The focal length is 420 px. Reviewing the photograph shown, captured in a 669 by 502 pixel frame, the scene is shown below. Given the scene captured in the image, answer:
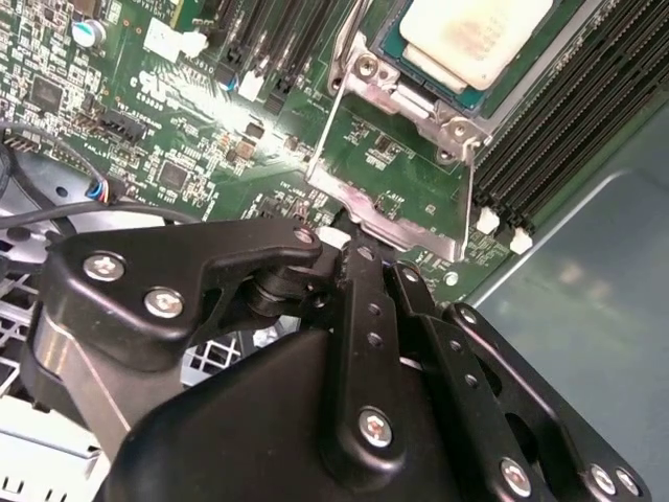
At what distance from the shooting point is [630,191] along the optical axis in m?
0.167

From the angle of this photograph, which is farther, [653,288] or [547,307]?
[547,307]

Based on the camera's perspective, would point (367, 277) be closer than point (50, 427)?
Yes

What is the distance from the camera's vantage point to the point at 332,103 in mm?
171

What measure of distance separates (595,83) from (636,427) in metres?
0.223

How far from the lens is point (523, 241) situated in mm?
186

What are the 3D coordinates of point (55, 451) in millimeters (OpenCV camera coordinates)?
(-116, 85, 172)

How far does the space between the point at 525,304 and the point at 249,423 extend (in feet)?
0.559

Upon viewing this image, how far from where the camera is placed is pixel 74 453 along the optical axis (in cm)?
17.4

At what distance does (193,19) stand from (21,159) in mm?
127

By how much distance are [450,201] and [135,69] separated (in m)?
0.146

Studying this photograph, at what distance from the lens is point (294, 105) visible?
172 millimetres

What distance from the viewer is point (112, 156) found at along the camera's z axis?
186mm

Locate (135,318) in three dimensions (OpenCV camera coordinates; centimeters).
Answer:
(-3.0, 1.1, 6.4)

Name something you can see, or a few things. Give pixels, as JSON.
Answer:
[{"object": "open cpu cover", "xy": [408, 227]}]

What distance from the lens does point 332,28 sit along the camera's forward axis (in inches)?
6.11

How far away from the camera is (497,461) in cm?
6.6

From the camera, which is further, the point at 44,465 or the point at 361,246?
the point at 44,465
